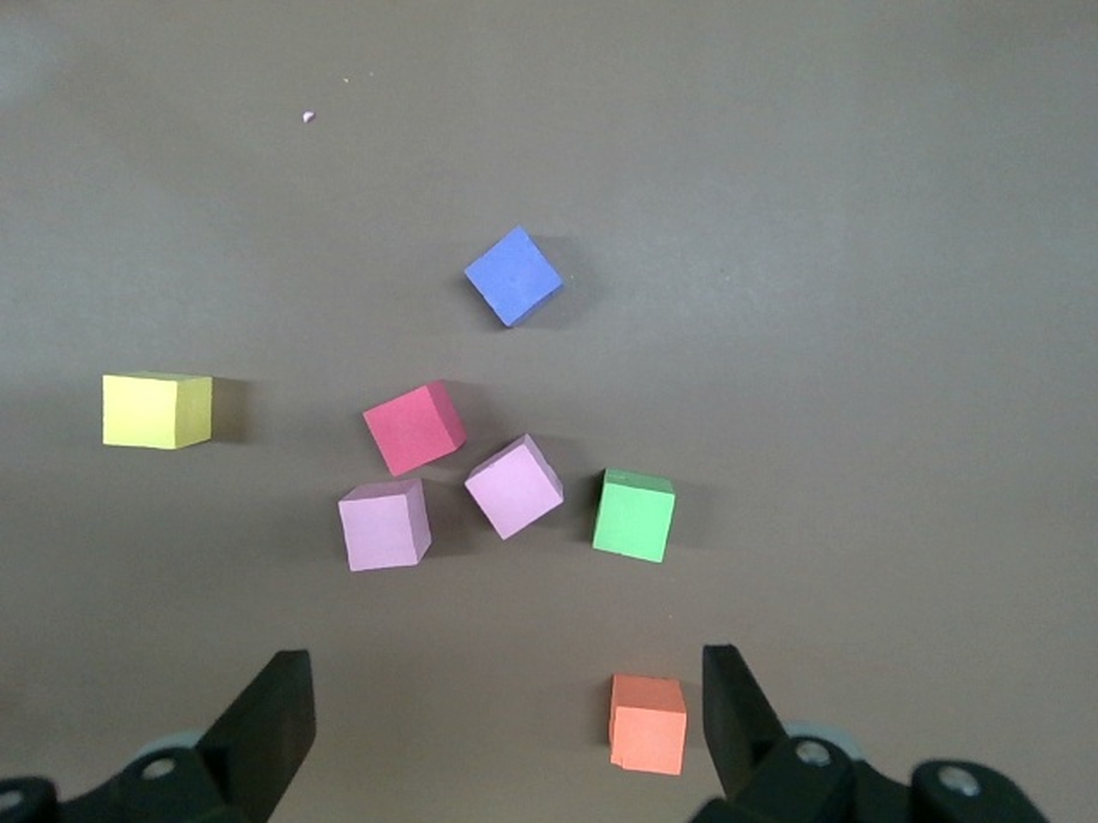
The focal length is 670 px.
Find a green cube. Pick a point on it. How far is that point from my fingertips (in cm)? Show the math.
Where the fingertips would meet: pixel (509, 655), depth ~ 16.4 cm
Green cube: pixel (635, 513), depth ~ 56.0 cm
Ahead = object depth - fingertip depth = 56.0 - 16.4 = 39.6 cm
Right of the fingertips ~ 8.0 cm
Down from the fingertips ~ 2.4 cm
Total distance = sqrt(ahead**2 + right**2 + down**2) = sqrt(39.6**2 + 8.0**2 + 2.4**2) = 40.5 cm
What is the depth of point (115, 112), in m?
0.58
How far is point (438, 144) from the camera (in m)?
0.58
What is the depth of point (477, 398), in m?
0.61
